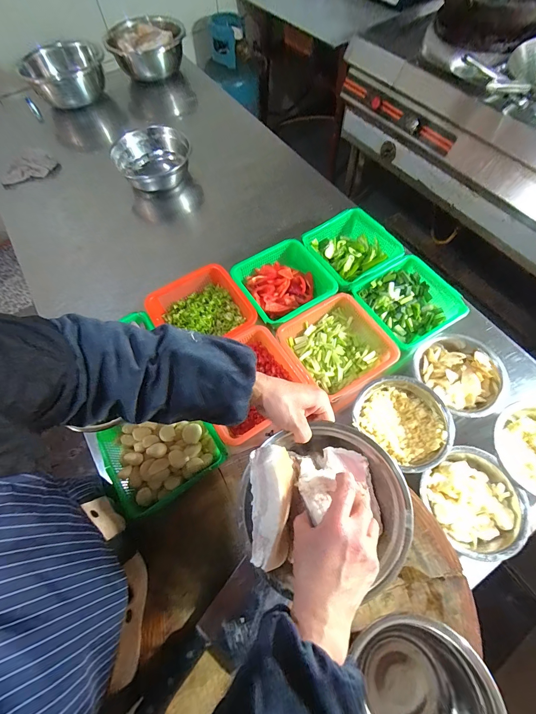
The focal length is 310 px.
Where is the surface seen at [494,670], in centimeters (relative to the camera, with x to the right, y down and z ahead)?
(69.2, 96.0, 94.2)

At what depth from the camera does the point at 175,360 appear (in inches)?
13.22

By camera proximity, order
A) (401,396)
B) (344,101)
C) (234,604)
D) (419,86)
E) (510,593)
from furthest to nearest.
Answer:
(344,101), (419,86), (510,593), (401,396), (234,604)

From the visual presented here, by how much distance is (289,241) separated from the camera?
667mm

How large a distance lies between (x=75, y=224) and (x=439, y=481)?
3.221ft

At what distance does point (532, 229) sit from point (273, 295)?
1.051 meters

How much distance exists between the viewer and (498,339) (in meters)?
0.623

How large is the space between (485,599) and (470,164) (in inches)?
59.24

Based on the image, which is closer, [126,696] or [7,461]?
[7,461]

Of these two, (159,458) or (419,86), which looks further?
(419,86)

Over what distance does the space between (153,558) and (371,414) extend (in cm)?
39.4

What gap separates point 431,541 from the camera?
41.3 cm

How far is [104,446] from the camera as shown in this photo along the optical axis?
1.665 feet

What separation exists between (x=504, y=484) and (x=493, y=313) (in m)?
1.330

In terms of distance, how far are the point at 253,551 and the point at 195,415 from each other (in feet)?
0.564

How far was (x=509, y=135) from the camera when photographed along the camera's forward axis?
3.500 feet

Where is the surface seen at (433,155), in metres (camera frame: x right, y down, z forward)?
(0.660, -0.806, 1.230)

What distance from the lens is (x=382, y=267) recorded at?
2.065 ft

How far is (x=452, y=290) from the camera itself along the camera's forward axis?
0.623 m

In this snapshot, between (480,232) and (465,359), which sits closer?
(465,359)

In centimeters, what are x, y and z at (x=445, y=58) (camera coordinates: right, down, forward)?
(69.2, -116.5, 120.0)

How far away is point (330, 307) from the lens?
61.2cm

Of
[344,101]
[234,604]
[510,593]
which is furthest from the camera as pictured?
[344,101]
